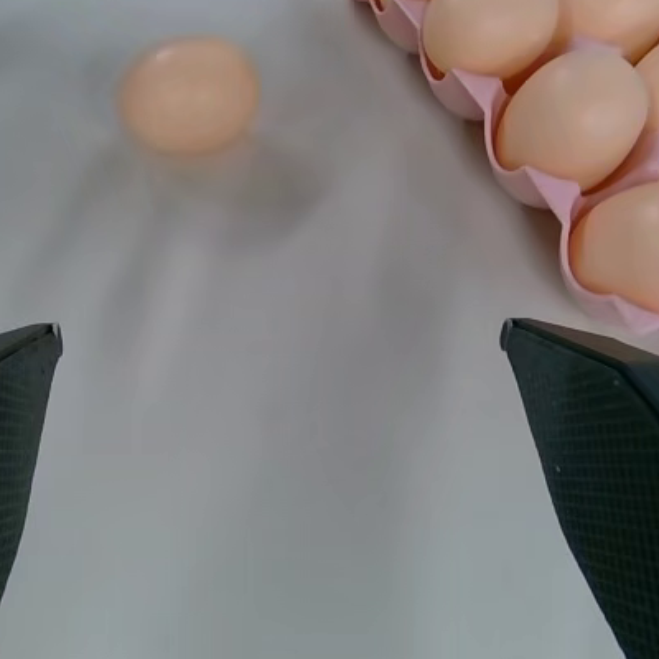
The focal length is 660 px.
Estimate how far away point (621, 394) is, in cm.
7.1
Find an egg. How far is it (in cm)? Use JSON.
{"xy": [191, 94], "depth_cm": 22.1}
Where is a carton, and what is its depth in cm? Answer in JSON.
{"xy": [658, 162], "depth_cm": 20.1}
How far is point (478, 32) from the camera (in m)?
0.218
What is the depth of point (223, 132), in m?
0.227
